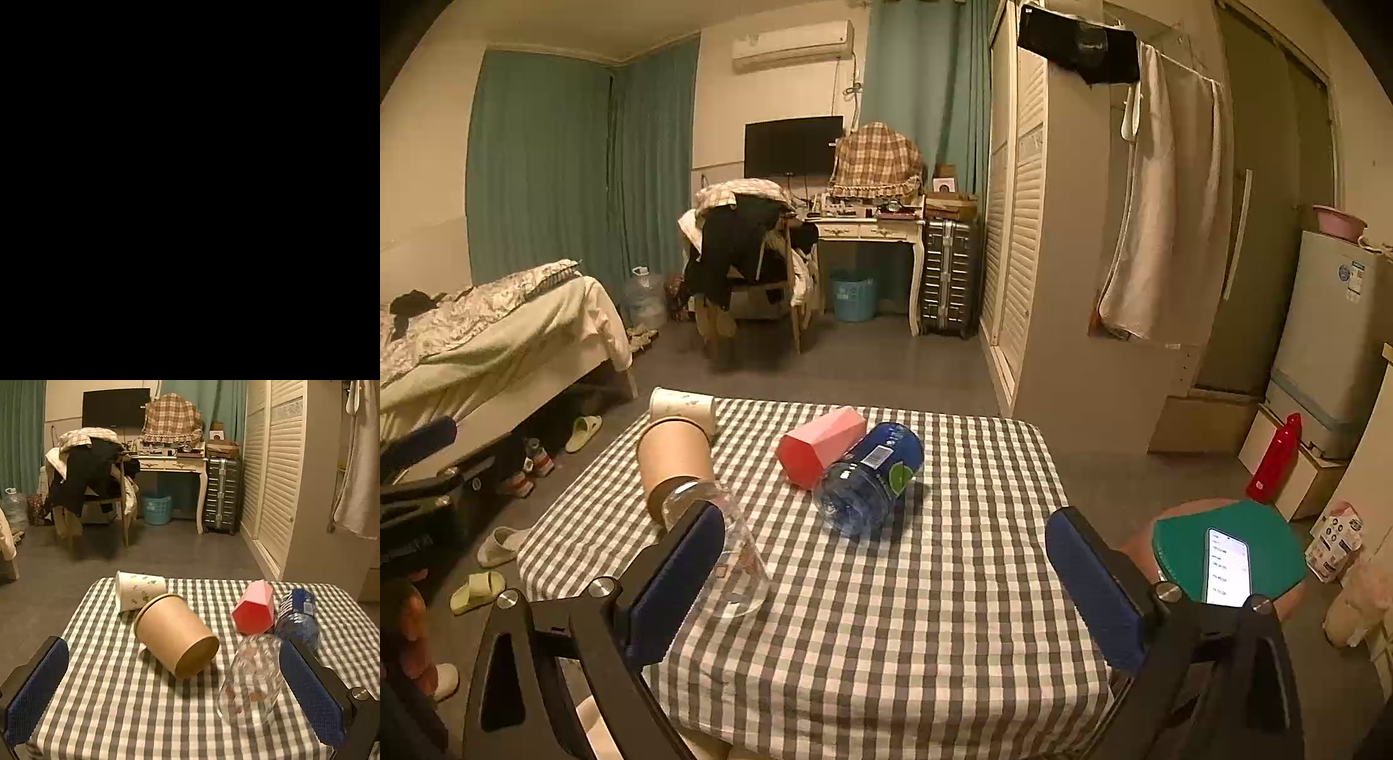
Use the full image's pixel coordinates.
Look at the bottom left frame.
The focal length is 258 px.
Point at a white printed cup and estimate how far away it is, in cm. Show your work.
Location: (139, 589)
Edge pixels: (115, 591), (167, 591)
Apparent size = 167 - 115 = 52 px
Real size: about 9.0 cm
Depth = focal length * real size / apparent size = 258 * 9.0 / 52 = 44.7 cm
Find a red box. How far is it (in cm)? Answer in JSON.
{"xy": [254, 606], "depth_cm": 38.2}
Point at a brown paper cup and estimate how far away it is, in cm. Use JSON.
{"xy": [177, 635], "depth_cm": 29.9}
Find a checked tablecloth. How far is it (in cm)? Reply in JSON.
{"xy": [141, 718], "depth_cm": 25.9}
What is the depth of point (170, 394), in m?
2.201
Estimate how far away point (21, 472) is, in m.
2.714
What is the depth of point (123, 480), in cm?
180.1
